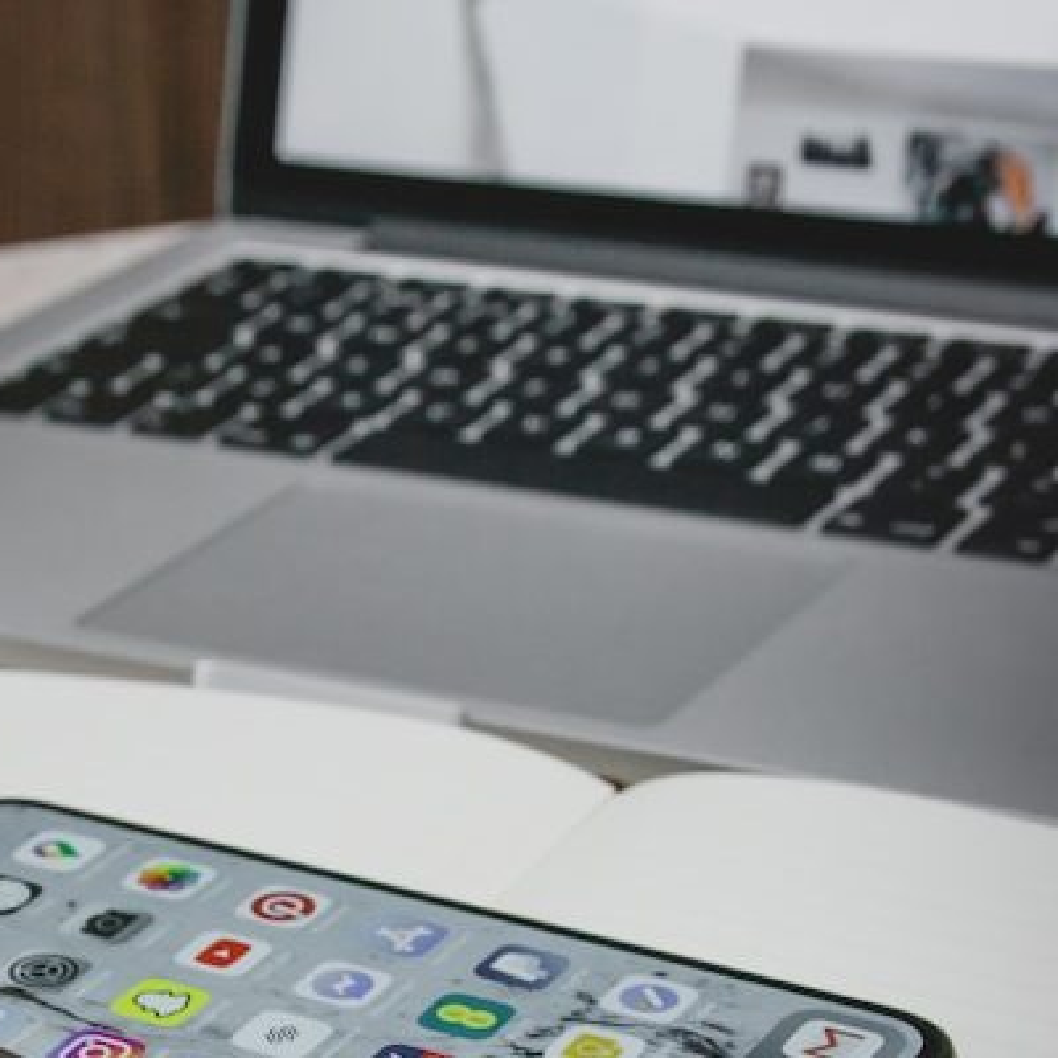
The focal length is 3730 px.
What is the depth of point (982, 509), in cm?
57.9
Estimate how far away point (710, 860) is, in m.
0.473
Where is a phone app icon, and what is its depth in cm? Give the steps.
Location: (466, 1017)
Endpoints: (419, 1017), (514, 1017)
Span in pixels = 514 - 419 = 95 px
Physical span ≈ 1.1 cm
Depth = focal length × physical span / span in pixels = 3730 × 1.1 / 95 = 43.2 cm
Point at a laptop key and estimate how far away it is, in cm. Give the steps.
Location: (585, 474)
Endpoints: (347, 448), (818, 506)
Span in pixels = √((818 - 347)² + (506 - 448)²) = 475 px
Physical span ≈ 7.7 cm
Depth = focal length × physical span / span in pixels = 3730 × 7.7 / 475 = 60.5 cm
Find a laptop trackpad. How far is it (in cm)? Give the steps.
Location: (472, 599)
Endpoints: (96, 609), (805, 604)
Span in pixels = √((805 - 96)² + (609 - 604)²) = 709 px
Physical span ≈ 10.7 cm
Depth = focal length × physical span / span in pixels = 3730 × 10.7 / 709 = 56.3 cm
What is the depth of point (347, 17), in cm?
72.0
